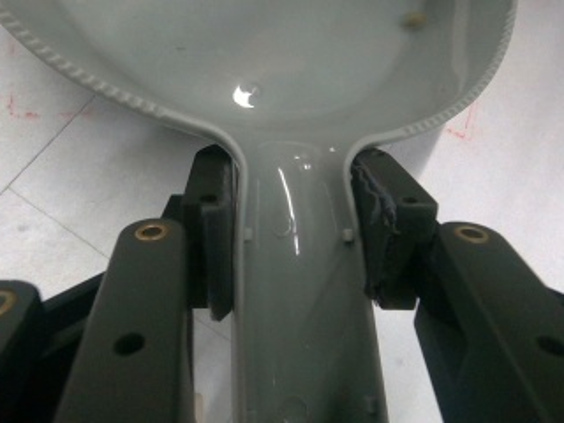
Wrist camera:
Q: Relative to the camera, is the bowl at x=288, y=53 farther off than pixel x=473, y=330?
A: yes
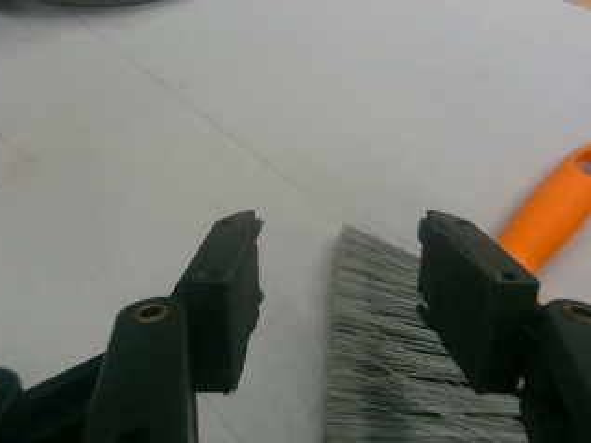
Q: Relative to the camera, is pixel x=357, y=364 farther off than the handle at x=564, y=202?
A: no
